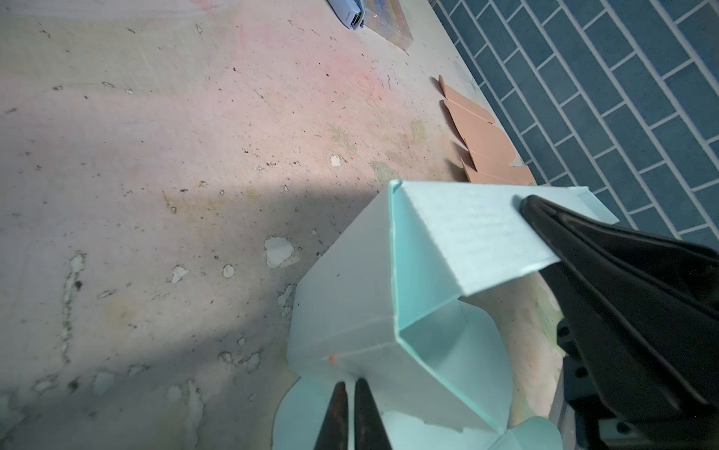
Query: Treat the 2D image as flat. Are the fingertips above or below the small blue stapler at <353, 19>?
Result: below
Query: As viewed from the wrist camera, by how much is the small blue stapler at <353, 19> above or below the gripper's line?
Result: up 19 cm
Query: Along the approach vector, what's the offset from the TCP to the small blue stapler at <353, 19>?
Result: 35 cm
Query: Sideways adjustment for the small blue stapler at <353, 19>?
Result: right 1 cm
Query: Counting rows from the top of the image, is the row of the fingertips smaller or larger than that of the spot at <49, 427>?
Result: smaller
